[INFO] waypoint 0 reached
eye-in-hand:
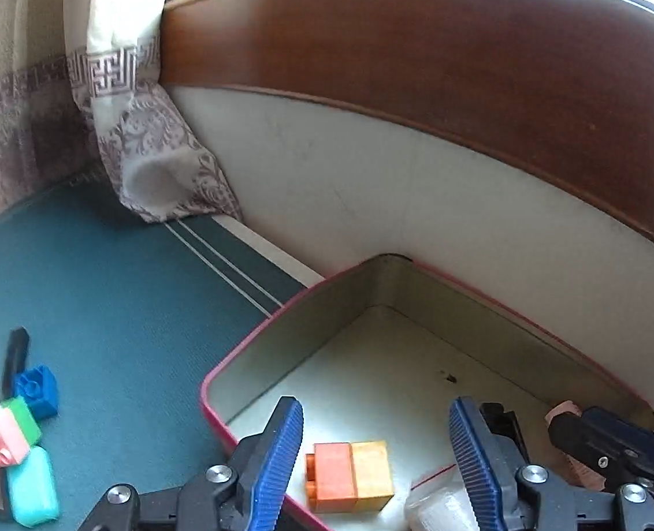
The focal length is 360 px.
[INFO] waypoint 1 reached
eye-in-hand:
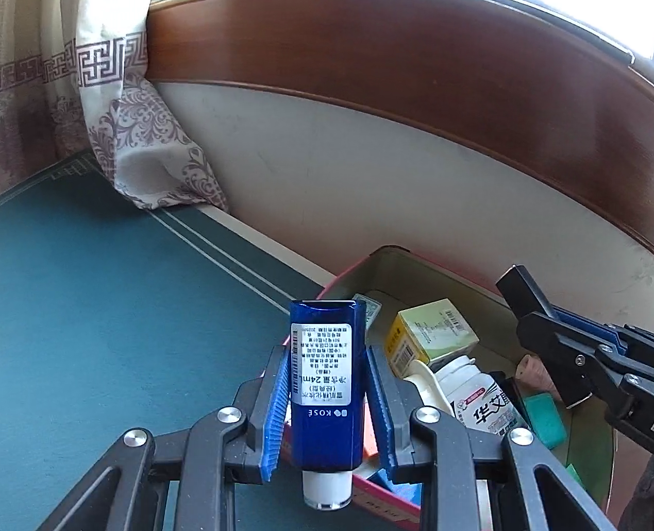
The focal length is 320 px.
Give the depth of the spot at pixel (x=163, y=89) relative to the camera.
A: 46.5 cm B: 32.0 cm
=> B
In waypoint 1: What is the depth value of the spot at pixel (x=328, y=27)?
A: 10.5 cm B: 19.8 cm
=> B
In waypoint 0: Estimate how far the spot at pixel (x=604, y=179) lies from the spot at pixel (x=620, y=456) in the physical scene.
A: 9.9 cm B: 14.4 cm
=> B
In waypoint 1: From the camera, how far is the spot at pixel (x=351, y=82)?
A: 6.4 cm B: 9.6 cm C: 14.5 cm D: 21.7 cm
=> D
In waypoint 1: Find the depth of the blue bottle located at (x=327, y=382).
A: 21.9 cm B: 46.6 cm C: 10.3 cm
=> C
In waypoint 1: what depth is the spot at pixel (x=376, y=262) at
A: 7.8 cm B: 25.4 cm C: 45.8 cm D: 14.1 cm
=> B
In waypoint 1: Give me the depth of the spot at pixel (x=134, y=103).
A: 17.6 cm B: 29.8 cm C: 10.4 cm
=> B
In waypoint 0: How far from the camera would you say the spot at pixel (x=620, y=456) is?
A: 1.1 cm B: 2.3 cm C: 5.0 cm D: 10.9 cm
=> D
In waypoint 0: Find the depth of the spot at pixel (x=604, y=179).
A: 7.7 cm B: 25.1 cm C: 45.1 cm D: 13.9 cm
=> D
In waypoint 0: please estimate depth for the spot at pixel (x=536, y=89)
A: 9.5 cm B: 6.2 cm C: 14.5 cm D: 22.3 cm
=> C
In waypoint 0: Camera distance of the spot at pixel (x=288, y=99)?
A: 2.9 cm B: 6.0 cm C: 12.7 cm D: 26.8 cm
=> D
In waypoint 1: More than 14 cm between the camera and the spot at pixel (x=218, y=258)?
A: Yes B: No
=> A
